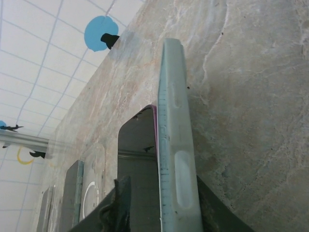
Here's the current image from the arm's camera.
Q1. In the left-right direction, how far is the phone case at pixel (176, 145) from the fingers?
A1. Seen from the wrist camera, the phone case at pixel (176, 145) is offset from the fingertips by 0.7 centimeters right.

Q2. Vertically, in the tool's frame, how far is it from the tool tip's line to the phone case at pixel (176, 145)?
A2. Seen from the wrist camera, the phone case at pixel (176, 145) sits off the gripper axis vertically, at 2.6 centimeters up.

